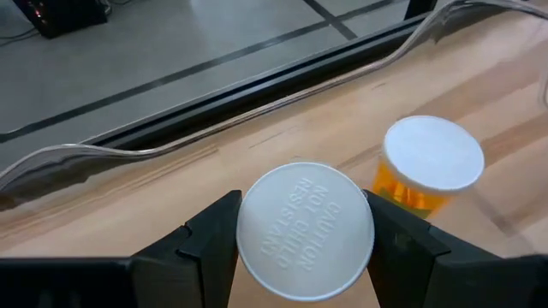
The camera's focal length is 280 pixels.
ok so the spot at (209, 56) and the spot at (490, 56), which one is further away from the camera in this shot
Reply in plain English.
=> The farther one is the spot at (209, 56).
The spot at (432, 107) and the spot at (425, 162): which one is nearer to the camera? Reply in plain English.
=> The spot at (425, 162) sits closer.
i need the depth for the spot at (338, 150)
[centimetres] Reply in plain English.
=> Looks like 22 cm.
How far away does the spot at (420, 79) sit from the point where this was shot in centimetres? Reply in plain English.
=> That's 26 cm.
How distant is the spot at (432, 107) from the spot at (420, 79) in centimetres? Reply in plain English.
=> About 4 cm apart.
